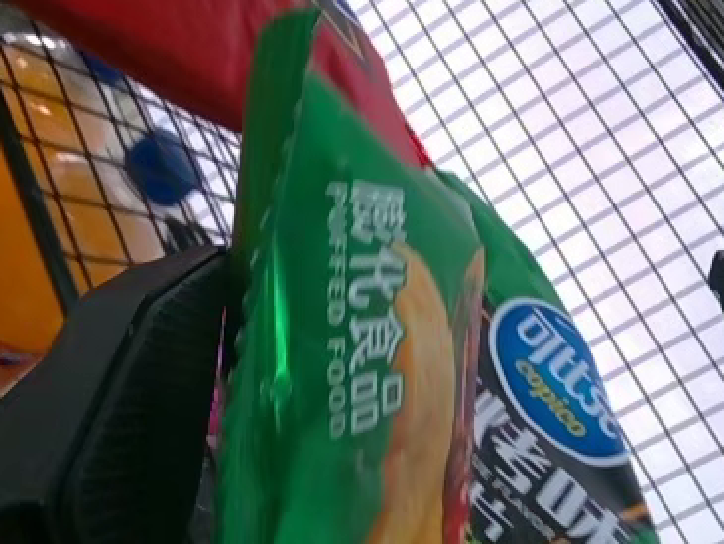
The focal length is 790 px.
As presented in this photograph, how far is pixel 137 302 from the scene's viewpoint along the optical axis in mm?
78

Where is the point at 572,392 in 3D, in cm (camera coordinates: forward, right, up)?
(16.9, 4.6, -2.6)

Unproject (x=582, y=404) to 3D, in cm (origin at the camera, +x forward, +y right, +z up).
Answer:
(16.9, 4.8, -2.8)

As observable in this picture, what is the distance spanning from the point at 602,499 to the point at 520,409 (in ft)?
0.077

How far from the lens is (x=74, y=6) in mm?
131

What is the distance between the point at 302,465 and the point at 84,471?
0.075 feet

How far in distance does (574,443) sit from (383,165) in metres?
0.090

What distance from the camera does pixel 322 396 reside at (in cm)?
8.2

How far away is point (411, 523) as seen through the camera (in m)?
0.096

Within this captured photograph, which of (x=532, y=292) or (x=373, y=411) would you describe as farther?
(x=532, y=292)

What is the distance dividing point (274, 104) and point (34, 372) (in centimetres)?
3.8

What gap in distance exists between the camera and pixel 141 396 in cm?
7.1

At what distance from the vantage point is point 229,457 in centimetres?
7.6

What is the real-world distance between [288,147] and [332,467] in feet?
0.111

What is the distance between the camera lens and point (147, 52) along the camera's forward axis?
5.68 inches

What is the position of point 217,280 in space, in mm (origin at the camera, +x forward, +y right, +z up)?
(90, -16, -1)

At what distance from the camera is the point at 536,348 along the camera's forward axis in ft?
0.555

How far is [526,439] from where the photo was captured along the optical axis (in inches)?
6.09

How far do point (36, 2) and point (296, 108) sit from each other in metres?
0.067
